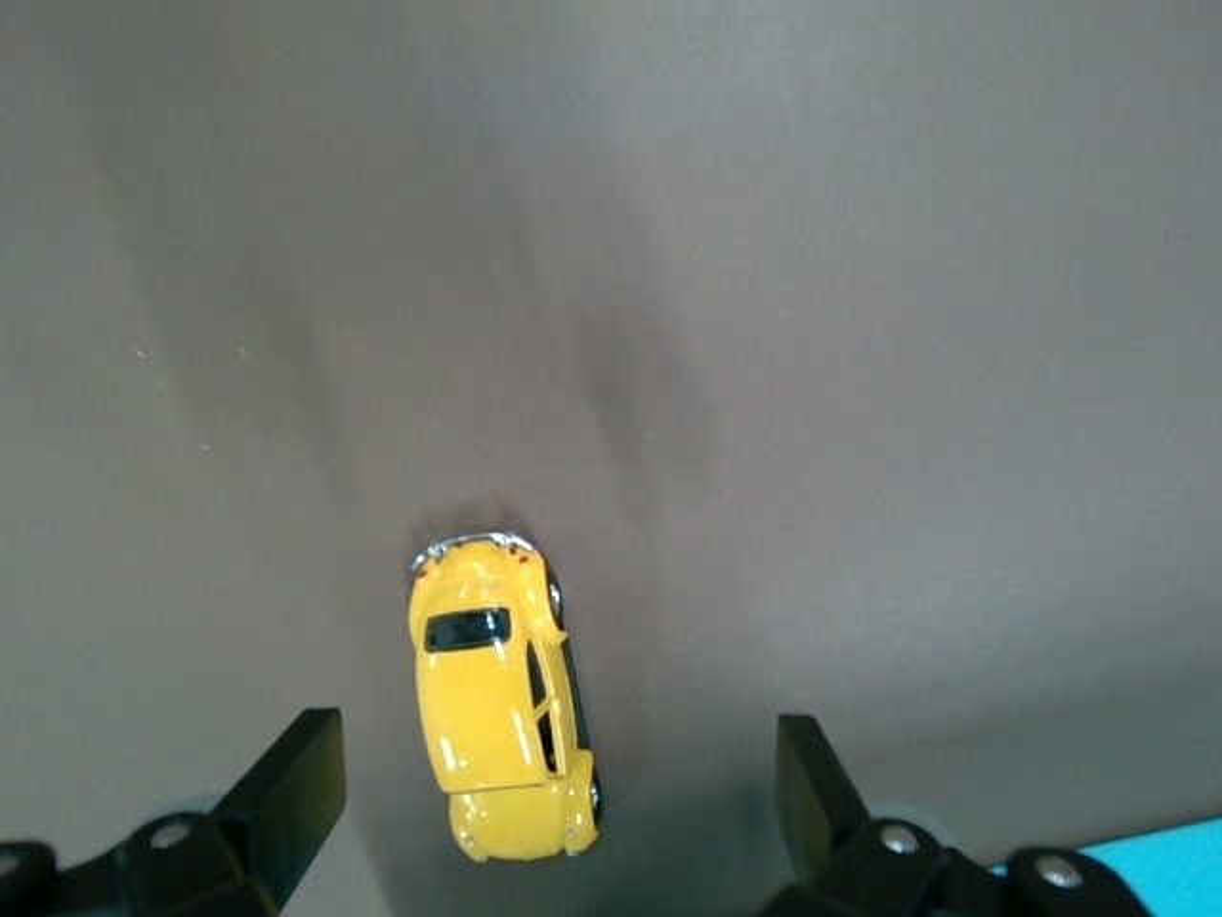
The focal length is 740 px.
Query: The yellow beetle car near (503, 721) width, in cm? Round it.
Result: ~5 cm
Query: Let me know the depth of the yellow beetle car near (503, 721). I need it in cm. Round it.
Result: ~22 cm
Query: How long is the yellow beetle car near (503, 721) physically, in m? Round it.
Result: ~0.11 m
